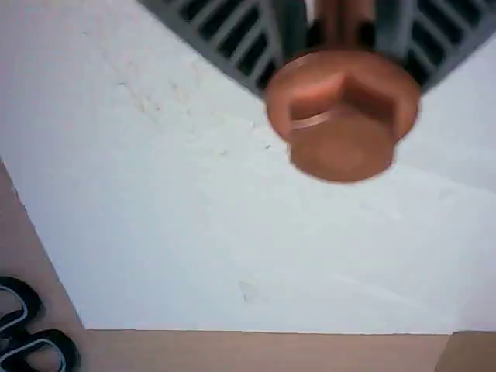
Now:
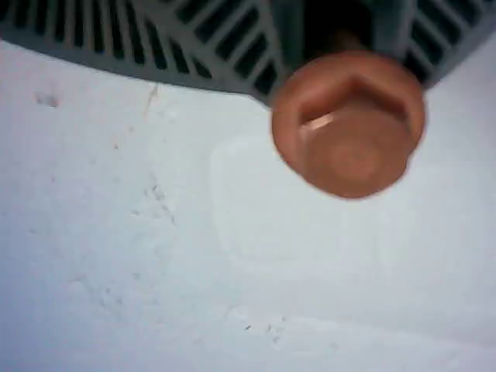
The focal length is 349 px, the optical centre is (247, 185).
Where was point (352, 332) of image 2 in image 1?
out of view
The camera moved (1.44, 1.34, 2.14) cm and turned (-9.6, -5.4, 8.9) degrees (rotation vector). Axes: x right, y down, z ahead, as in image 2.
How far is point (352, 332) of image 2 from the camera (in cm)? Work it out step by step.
Same point in image 1: out of view, so can't triangulate
Depth by eye ≈ 22.8 cm
